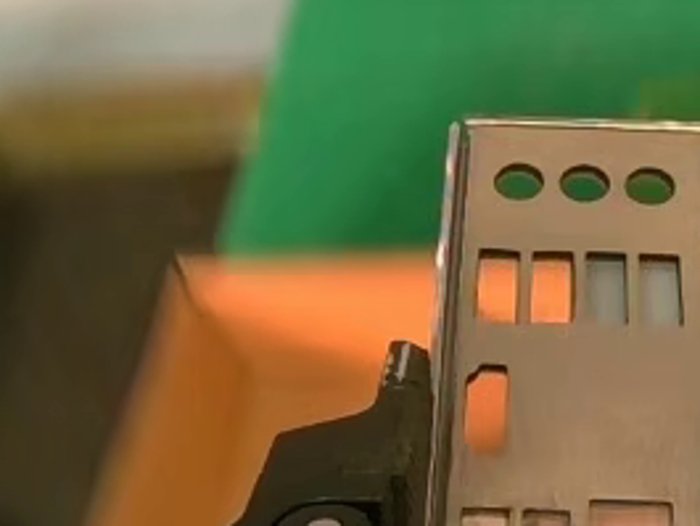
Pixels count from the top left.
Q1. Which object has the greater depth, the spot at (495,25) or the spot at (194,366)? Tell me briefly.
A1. Looks like the spot at (495,25).

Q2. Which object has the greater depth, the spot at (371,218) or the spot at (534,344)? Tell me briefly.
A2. Looks like the spot at (371,218).

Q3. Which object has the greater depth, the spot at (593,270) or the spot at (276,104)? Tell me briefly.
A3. Looks like the spot at (276,104).

